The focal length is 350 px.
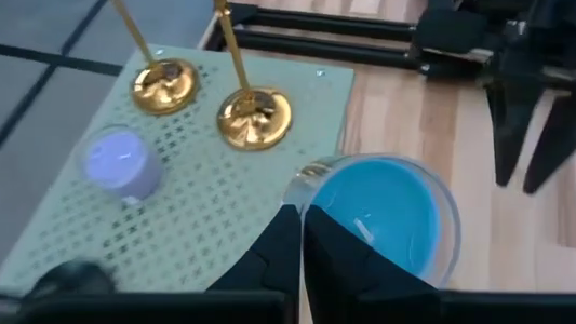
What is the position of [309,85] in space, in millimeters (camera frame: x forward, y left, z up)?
(323, -19, 70)

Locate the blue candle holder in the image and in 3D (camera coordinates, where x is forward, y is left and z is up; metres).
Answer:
[380, 225], at (0.123, -0.032, -0.022)

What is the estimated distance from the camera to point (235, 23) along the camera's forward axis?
1.871 feet

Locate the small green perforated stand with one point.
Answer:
[191, 181]

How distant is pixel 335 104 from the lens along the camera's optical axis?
0.310 meters

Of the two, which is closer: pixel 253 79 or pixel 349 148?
pixel 253 79

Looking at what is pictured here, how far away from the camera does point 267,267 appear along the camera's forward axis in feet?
0.218

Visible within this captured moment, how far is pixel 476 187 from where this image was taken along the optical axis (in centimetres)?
42.6

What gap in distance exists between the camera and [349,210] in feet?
0.400

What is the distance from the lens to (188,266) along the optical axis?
0.256 m

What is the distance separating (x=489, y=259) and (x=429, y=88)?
240mm

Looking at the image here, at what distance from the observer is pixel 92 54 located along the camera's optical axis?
6.474ft

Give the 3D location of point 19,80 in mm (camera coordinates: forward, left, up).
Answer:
(1925, 1552, 473)

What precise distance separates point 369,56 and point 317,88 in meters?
0.241

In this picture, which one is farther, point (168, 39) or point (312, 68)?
point (168, 39)

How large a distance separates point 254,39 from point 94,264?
42.1cm

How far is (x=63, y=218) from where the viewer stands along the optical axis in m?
0.282

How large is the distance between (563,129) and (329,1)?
459 mm

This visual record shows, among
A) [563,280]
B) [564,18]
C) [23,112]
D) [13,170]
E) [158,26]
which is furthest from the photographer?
[158,26]

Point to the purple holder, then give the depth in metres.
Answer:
(123, 165), 0.259 metres
